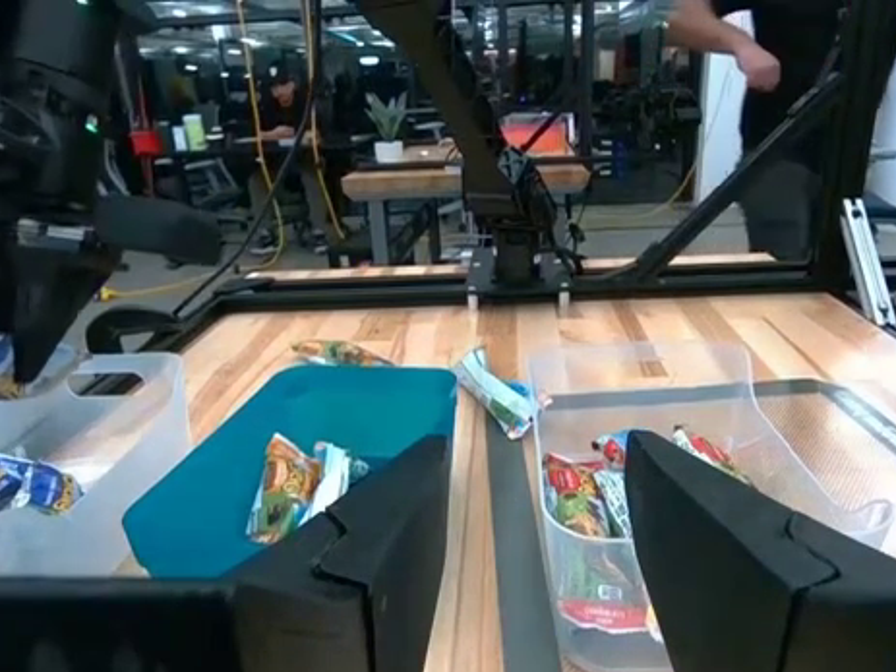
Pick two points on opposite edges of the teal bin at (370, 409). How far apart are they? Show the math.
True size: about 20.3 cm
Opposite edges: (132, 544), (426, 368)
Apparent size = sqrt((426 - 132)^2 + (544 - 368)^2) = 343 px
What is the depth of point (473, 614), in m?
0.32
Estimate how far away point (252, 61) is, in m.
3.42
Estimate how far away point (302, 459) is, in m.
0.41
